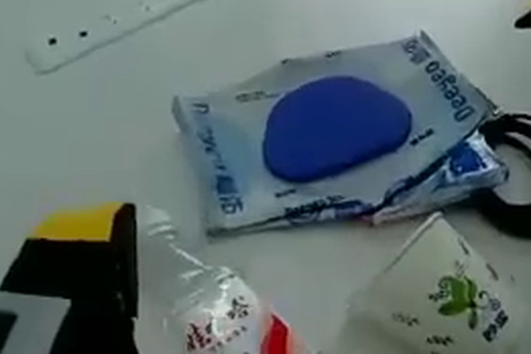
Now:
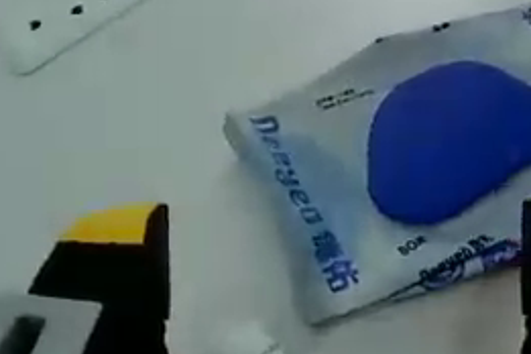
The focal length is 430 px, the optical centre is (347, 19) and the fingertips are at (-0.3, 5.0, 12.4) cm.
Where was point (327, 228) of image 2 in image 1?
[228, 174]
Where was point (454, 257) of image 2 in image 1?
[312, 204]
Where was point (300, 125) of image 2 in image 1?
[223, 110]
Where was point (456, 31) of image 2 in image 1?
[344, 57]
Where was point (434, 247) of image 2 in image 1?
[300, 196]
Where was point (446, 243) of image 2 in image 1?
[310, 195]
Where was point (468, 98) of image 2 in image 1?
[344, 102]
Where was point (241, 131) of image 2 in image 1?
[182, 110]
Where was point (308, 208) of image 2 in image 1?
[218, 160]
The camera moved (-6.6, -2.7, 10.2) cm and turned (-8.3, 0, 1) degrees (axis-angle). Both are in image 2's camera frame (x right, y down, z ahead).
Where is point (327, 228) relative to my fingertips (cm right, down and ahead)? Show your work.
In image 1: (228, 174)
Lens distortion: large, but it has little effect on this depth
With the camera's turn undone = (228, 174) rotated by (8.3, 0, -1) degrees = (235, 109)
Shift in y = 109 - 228 = -119 px
Pixels from centre = 109 - 19 = 90 px
Depth = (focal length · move down - pixels from centre · move ahead) / shift = (430 · (-2.7) - 90 · 10.2) / (-119) = (-1161 - 918) / (-119) = -2079 / (-119) = 17.5 cm
Right of the camera ≈ -0.9 cm
Down from the camera ≈ 9.3 cm
Offset = (right, down, depth) - fingertips = (-0.9, 9.3, 17.5) - (-0.3, 5.0, 12.4) = (-0.6, 4.3, 5.1) cm
If I closed now, would that point be between the fingertips? no
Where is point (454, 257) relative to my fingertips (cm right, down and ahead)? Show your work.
In image 1: (312, 204)
Lens distortion: too large to triangulate
Estimated depth ≈ 16.6 cm
Right of the camera ≈ 4.8 cm
Down from the camera ≈ 10.6 cm
Offset = (right, down, depth) - fingertips = (4.8, 10.6, 16.6) - (-0.3, 5.0, 12.4) = (5.1, 5.6, 4.2) cm
If I closed now, would that point be between the fingertips? no
